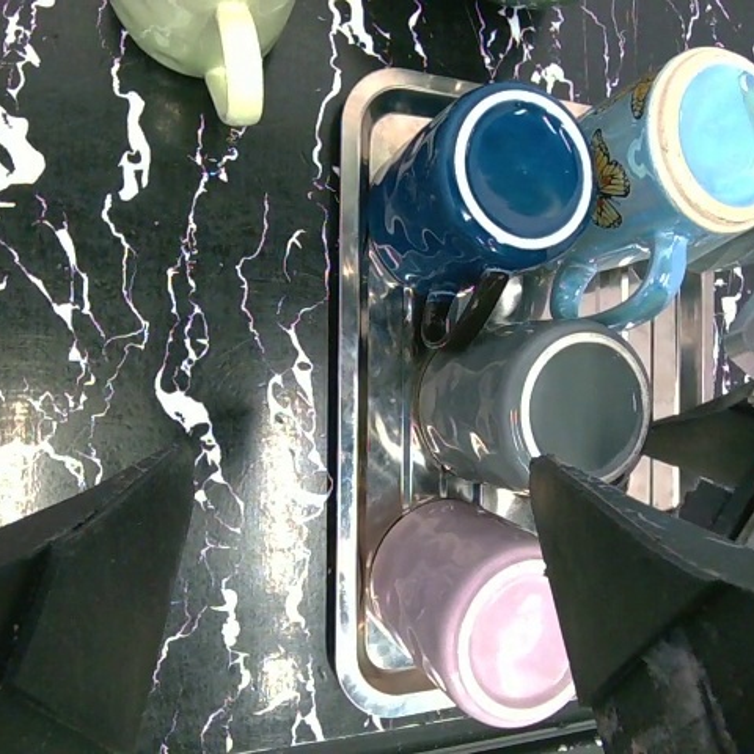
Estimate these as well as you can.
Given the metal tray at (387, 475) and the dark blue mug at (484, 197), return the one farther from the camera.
the metal tray
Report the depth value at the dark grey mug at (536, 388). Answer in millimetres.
around 266 mm
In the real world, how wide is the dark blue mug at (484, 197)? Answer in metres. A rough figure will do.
around 0.08 m
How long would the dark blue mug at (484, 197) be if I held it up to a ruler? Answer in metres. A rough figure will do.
around 0.11 m
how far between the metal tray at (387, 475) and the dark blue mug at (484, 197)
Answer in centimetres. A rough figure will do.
around 15 cm
